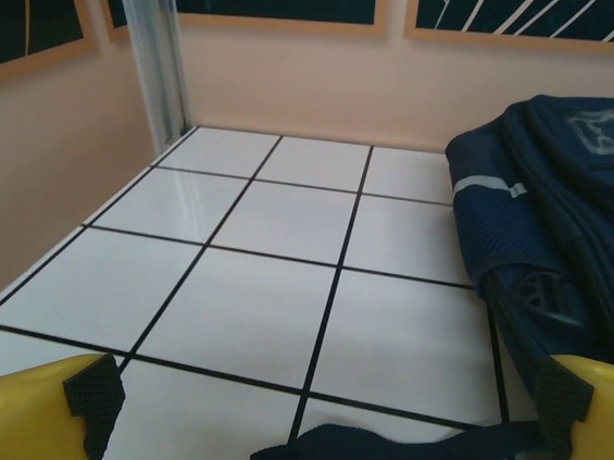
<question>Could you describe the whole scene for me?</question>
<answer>A shiny white tiled surface with dark grout lines fills most of the view, with a dark blue bag resting on the right and a dark strap-like piece of fabric near the bottom. Behind it are cream-coloured walls with the lower parts of dark, wood-framed pictures or panels, and a pale vertical post stands in the corner. Yellow and black gripper parts show at the lower left and right edges.</answer>
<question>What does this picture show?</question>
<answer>It shows a dark blue bag on a white tiled surface beside cream walls, seen from between the yellow and black fingers of a gripper.</answer>
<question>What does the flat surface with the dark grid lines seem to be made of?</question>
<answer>Glossy ceramic tiles</answer>
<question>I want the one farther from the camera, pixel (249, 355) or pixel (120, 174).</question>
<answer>Pixel (120, 174).</answer>
